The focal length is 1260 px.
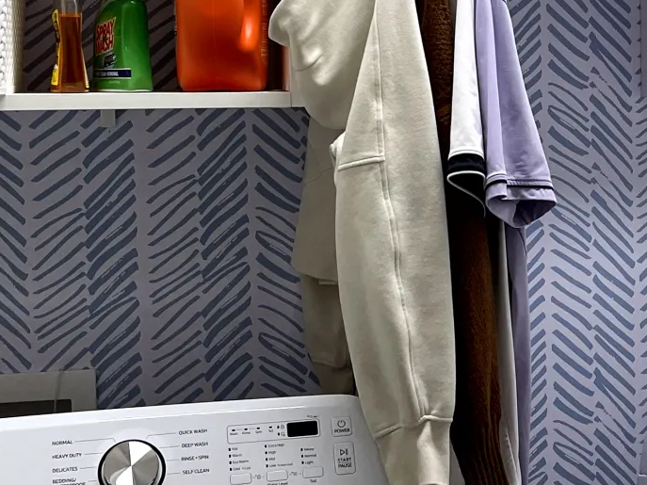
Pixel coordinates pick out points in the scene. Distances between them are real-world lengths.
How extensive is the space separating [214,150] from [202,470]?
53 cm

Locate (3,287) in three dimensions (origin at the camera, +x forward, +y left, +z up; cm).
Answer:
(199, 47, -6)

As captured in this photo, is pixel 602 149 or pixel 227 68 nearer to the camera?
pixel 227 68

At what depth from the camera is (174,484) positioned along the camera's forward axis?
5.56 feet

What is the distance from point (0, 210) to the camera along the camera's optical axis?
197 centimetres

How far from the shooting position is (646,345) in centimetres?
211

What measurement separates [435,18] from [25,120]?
69cm

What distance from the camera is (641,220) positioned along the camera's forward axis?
2.08m

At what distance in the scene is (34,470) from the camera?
1688 millimetres

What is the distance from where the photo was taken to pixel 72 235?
1.99 m

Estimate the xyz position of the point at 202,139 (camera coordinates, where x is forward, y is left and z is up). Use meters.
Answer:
(1.99, 0.18, 0.16)

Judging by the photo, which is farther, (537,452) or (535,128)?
(537,452)

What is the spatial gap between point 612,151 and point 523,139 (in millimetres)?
526

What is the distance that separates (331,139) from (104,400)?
1.82 ft

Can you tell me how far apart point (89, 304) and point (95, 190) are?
6.8 inches

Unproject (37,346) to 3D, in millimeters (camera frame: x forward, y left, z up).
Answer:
(2002, 423, -153)

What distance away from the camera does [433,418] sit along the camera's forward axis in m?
1.59

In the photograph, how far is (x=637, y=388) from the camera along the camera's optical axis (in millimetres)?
2116

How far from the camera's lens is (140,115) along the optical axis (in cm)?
198

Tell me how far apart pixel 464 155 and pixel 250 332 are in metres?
0.60

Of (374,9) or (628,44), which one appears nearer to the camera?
(374,9)
